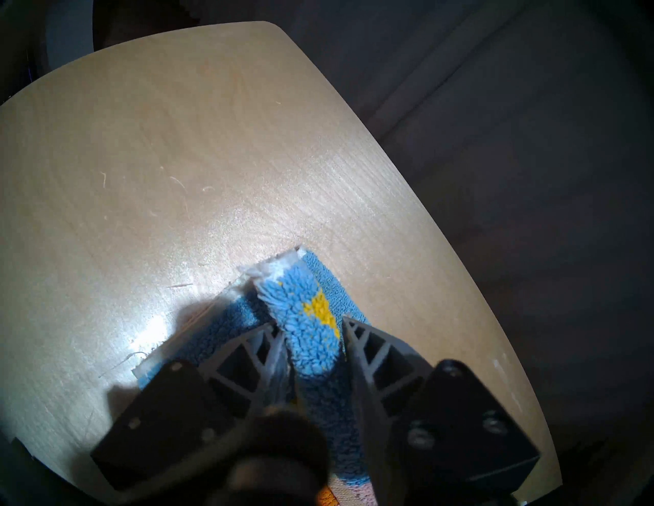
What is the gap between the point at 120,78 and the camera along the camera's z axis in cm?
15.9

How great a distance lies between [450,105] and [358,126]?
1.786 ft

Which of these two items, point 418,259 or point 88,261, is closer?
point 88,261

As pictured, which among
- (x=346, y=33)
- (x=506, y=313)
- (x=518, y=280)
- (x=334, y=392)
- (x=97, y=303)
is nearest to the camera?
(x=334, y=392)

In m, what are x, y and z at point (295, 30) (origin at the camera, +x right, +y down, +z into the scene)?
(-0.096, -0.789, 0.775)

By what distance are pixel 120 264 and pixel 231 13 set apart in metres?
1.35

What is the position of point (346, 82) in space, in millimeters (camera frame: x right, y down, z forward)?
(80, -567, 782)

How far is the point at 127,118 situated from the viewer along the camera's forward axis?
6.10 inches

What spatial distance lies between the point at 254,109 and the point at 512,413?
1.462ft

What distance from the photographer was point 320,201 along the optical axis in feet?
0.70

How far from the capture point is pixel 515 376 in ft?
0.91

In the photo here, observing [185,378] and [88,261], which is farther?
[88,261]

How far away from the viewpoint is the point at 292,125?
0.23m

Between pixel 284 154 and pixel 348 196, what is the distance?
0.07 metres

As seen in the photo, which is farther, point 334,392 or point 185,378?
point 334,392

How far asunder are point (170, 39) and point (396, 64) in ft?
2.22

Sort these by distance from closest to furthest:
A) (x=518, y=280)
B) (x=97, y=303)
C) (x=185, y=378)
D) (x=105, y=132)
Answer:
(x=185, y=378), (x=97, y=303), (x=105, y=132), (x=518, y=280)

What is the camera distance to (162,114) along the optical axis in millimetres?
169

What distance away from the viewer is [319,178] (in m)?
0.22

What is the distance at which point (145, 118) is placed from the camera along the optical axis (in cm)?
16.2

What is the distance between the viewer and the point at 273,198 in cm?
19.3

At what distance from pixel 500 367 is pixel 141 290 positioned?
362 millimetres

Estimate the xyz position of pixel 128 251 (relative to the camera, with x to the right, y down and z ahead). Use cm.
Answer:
(-11.6, 0.0, 13.6)
